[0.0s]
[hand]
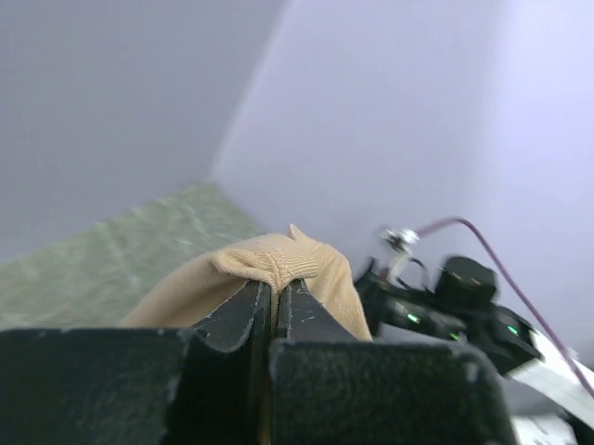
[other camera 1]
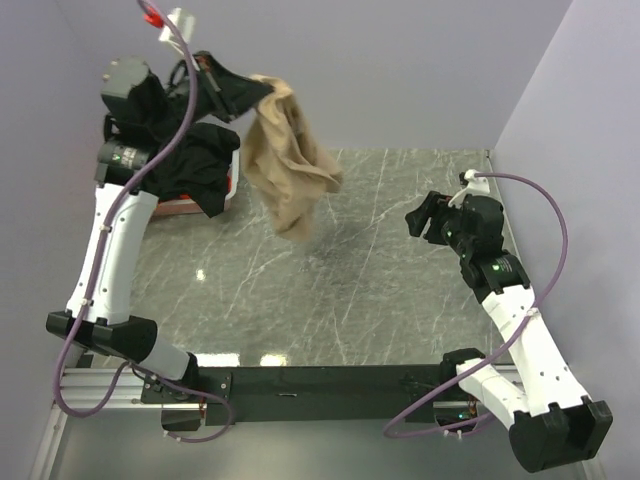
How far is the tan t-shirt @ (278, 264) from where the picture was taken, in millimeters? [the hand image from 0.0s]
roughly 124 millimeters
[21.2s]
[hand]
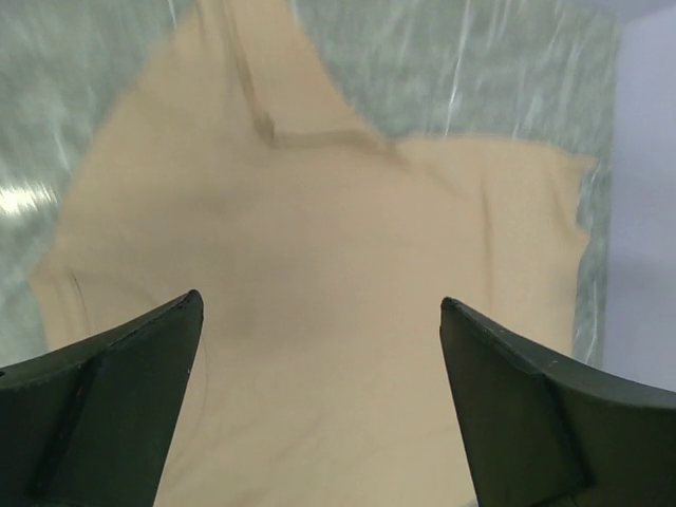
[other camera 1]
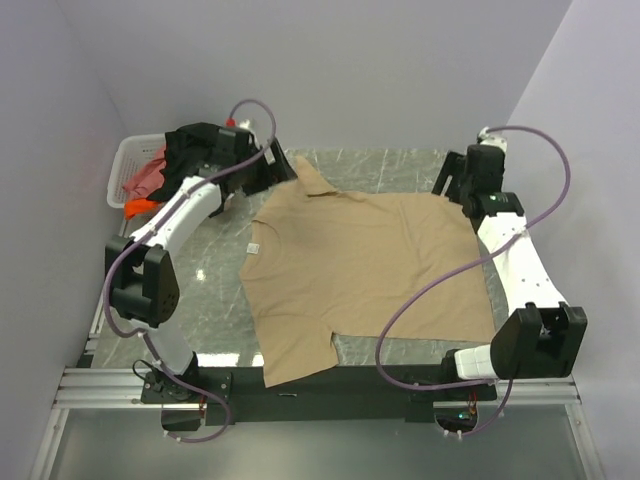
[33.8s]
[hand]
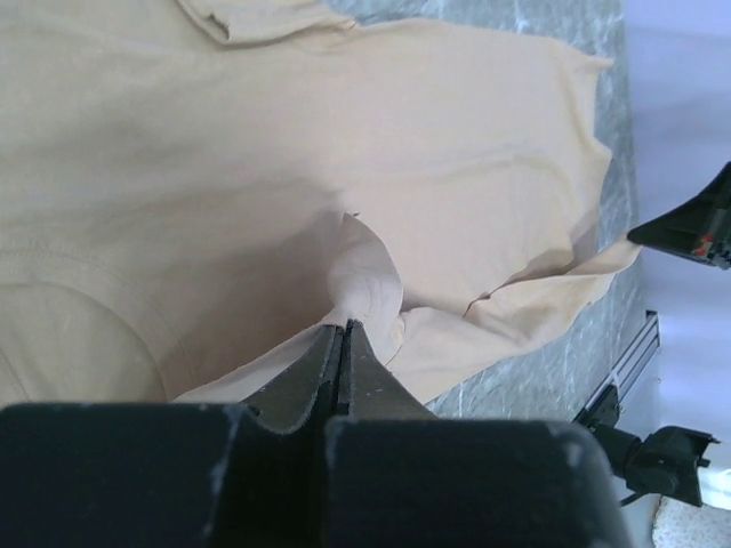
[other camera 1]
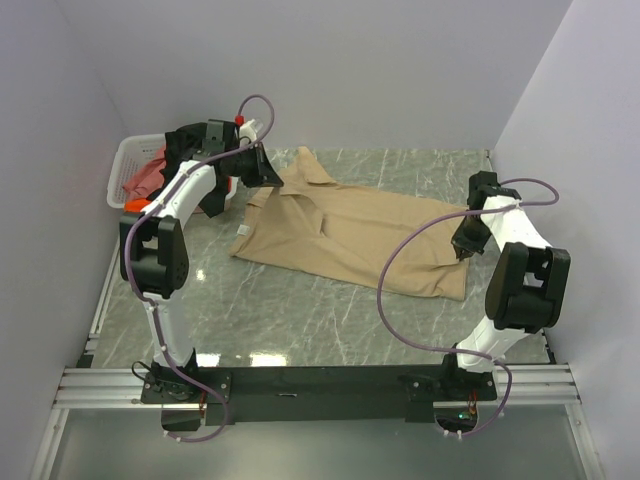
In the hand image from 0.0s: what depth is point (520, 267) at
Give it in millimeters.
roughly 742 millimeters
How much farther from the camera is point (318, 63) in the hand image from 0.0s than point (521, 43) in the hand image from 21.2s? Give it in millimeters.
298 millimeters
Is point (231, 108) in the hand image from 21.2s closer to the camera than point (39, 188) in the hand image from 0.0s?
yes
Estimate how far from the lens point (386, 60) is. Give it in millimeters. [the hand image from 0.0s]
roughly 725 millimeters
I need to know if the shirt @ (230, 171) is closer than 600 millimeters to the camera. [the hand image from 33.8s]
yes
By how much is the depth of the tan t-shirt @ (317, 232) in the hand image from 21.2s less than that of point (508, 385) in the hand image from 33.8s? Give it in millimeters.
139 millimeters
